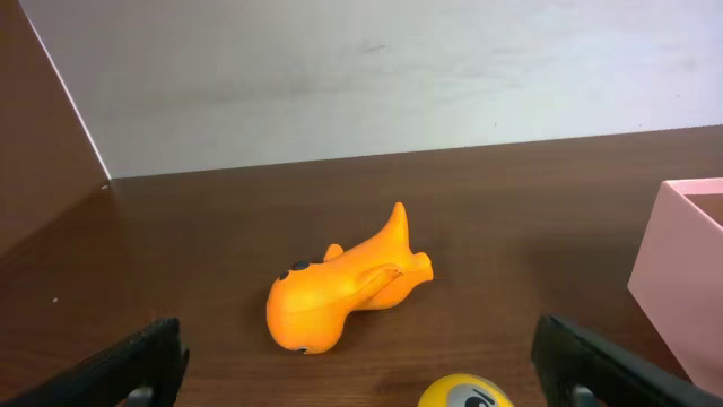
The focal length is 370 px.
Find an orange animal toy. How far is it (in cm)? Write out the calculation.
Position in the image: (338, 300)
Opposite edges: (270, 333), (409, 247)
Apparent span = √((409 − 270)² + (333 − 247)²) = 163 px
Real span ≈ 13.0 cm
Distance from the camera = focal length × real span / apparent span = 370 × 13.0 / 163 = 29.5 cm
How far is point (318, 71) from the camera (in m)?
0.57
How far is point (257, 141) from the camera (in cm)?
63.7
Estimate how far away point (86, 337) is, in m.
0.34
